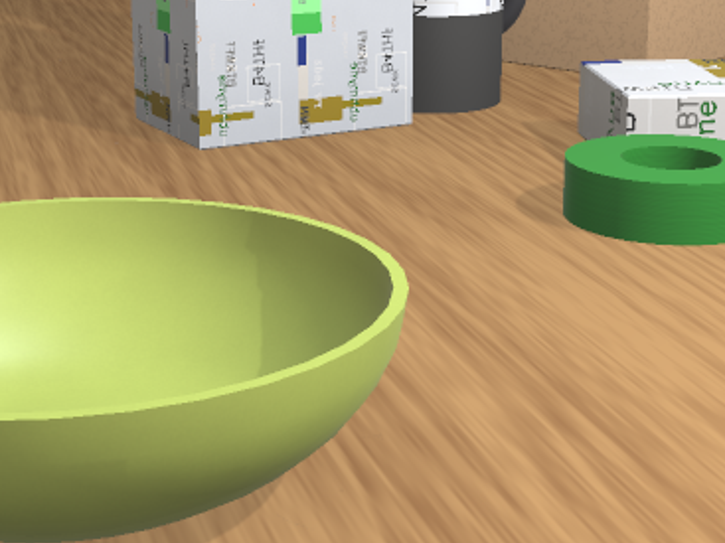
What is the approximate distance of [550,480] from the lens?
32.1 cm

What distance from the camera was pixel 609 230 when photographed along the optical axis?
1.591 feet

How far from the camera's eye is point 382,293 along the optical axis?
32.8cm

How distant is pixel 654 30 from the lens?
722mm

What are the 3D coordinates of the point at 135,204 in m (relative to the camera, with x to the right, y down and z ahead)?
(-0.053, -0.016, 0.376)

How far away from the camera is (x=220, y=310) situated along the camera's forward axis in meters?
0.368

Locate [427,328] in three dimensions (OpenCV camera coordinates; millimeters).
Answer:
(17, 15, 408)

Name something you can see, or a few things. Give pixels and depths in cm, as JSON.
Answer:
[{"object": "bowl", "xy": [44, 348], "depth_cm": 36.6}]

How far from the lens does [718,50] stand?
2.547 ft

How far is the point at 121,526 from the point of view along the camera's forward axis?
0.909 ft

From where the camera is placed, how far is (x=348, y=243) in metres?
0.346
